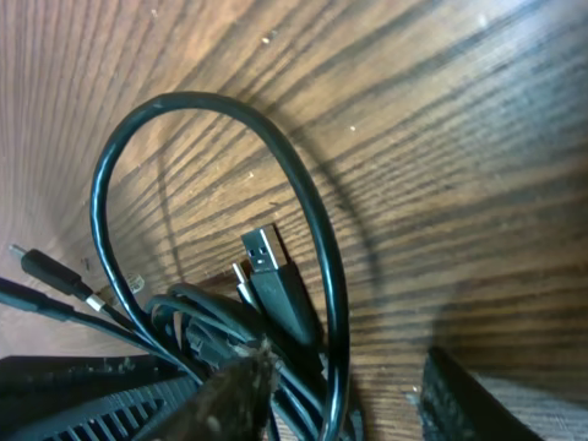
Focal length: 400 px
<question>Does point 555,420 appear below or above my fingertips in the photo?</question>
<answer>Below</answer>
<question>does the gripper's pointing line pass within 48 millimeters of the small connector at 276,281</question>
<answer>Yes</answer>
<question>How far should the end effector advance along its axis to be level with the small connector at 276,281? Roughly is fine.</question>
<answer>3 centimeters</answer>
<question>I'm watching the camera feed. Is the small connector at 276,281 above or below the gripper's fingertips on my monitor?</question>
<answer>Above</answer>
